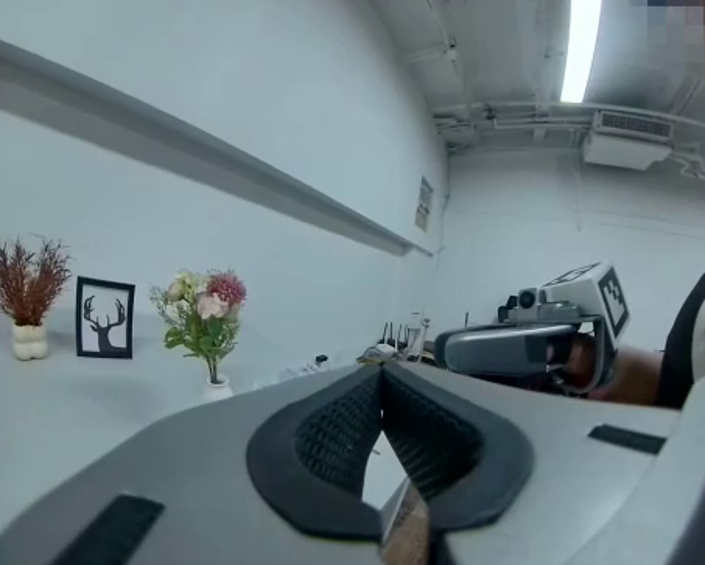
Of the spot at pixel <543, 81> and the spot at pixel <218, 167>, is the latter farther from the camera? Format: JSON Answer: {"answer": false}
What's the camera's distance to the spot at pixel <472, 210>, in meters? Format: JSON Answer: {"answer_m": 2.64}
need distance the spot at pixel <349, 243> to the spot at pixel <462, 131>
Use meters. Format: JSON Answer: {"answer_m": 2.13}
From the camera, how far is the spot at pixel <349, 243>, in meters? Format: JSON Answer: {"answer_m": 1.71}
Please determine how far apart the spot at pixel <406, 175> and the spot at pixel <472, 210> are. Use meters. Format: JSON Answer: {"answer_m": 1.26}
